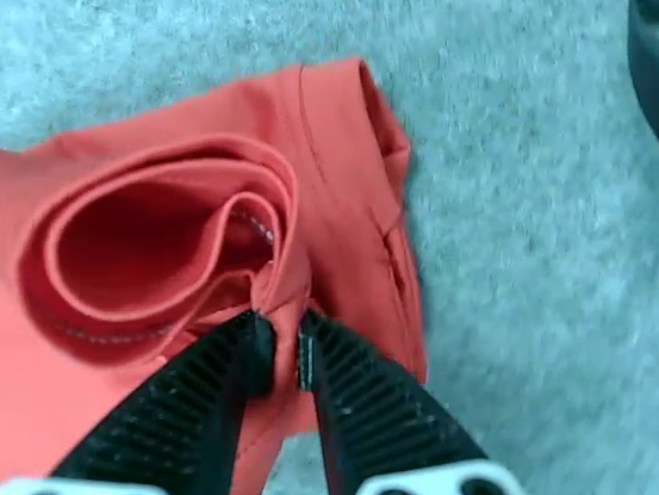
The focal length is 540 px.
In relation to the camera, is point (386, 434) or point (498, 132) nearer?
point (386, 434)

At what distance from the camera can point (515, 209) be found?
206 mm

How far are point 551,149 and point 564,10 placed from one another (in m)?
0.05

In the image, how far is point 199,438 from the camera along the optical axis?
0.09 meters

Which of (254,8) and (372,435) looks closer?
(372,435)

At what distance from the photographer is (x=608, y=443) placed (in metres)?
0.22

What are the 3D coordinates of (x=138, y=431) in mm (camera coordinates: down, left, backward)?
(30, 31, -88)

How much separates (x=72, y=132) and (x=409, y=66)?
0.392 ft

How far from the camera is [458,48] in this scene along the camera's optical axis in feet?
0.66

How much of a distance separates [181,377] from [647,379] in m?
0.19

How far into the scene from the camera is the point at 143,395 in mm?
96

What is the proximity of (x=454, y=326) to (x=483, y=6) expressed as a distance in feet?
0.39

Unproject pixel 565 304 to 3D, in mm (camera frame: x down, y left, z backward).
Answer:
(21, -88, -209)

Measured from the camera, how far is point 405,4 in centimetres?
19.7

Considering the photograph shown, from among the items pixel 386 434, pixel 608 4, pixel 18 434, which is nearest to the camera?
pixel 386 434

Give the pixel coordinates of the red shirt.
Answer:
(163, 235)

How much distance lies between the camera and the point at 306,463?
209 mm

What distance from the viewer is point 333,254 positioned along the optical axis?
0.575ft
